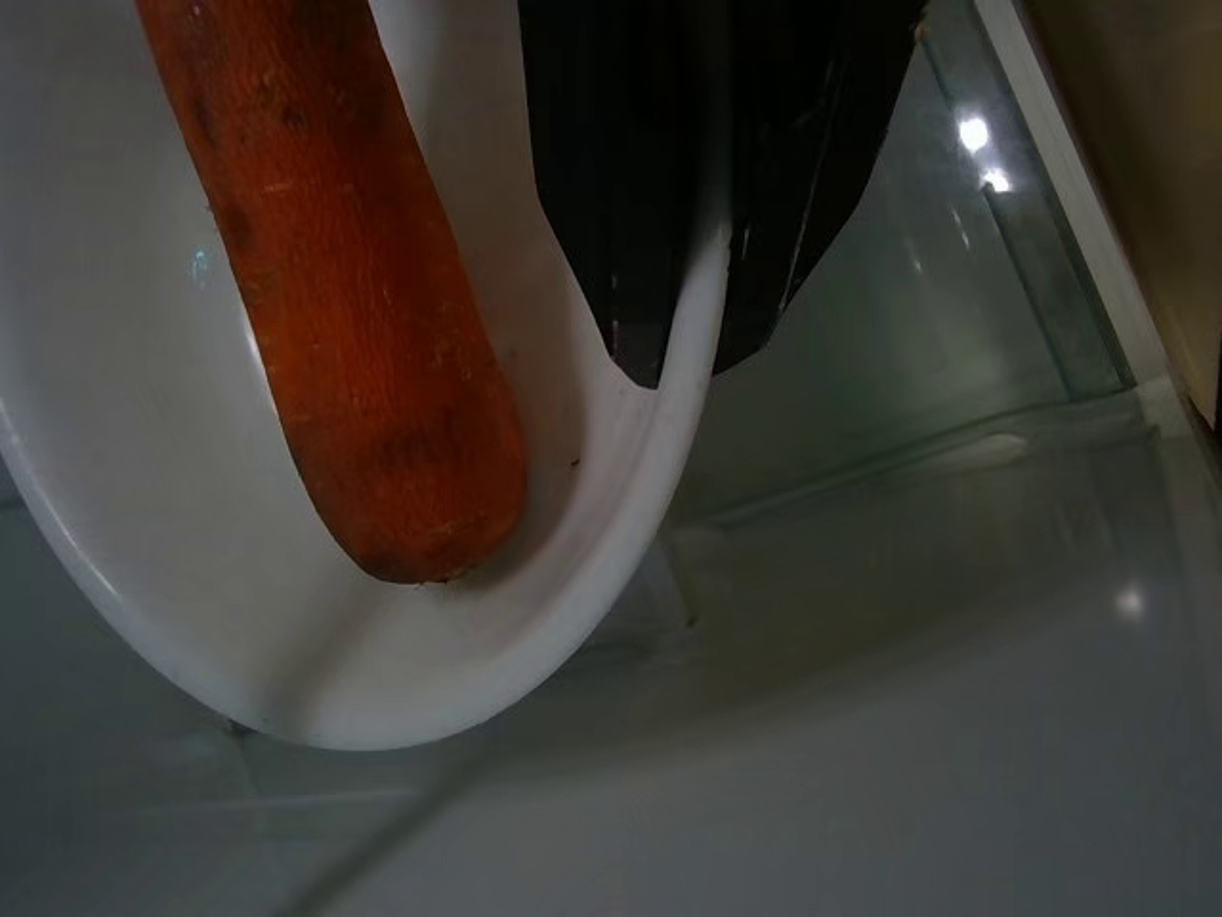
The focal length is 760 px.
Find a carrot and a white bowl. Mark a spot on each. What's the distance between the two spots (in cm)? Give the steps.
Carrot: at (392, 396), depth ≈ 11.0 cm
White bowl: at (146, 453), depth ≈ 15.6 cm
Offset in the image plane ≈ 6.6 cm
Depth offset = 15.6 − 11.0 = 4.6 cm
Total distance = √(offset in the image plane² + depth offset²) = √(6.6² + 4.6²) = 8.0 cm
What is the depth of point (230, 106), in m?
0.104
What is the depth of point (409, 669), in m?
0.118
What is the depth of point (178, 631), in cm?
13.3
